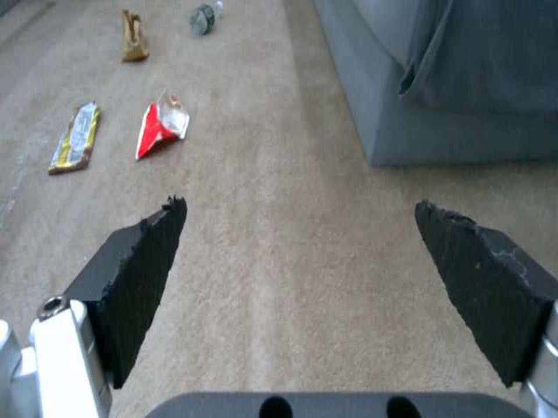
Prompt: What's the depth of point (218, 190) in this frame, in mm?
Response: Approximately 556 millimeters.

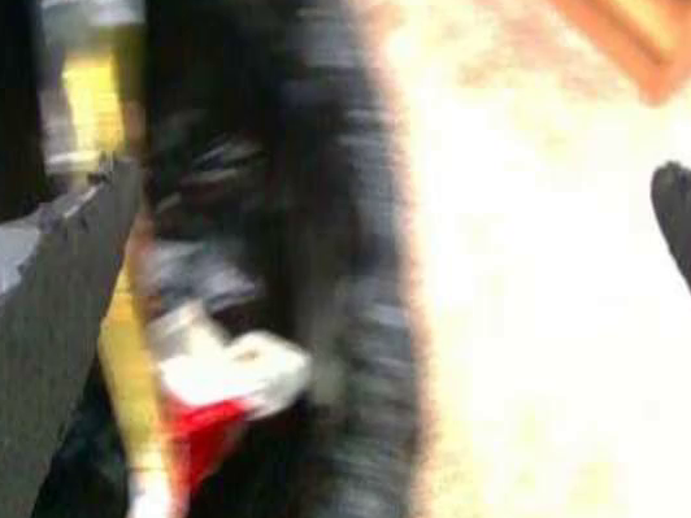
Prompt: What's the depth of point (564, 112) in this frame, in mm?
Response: Approximately 812 millimeters.

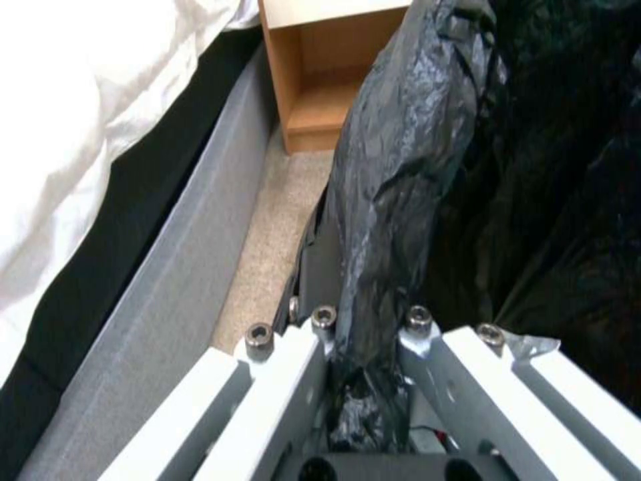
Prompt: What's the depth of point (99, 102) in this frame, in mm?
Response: Approximately 360 millimeters.

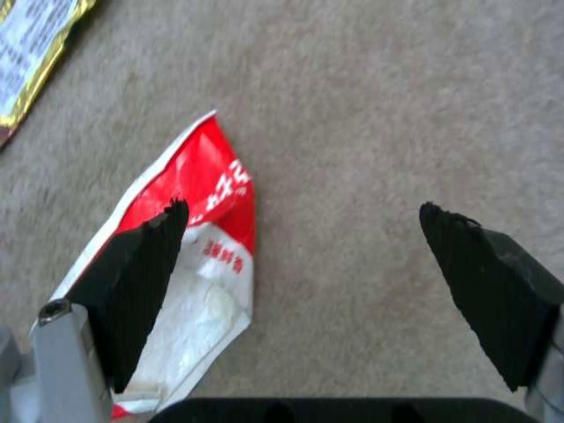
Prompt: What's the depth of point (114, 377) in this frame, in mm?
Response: Approximately 72 millimeters.

